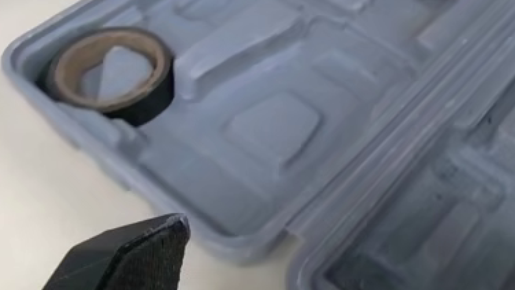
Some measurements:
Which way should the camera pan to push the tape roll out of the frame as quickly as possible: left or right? Right
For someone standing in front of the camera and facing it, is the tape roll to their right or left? Right
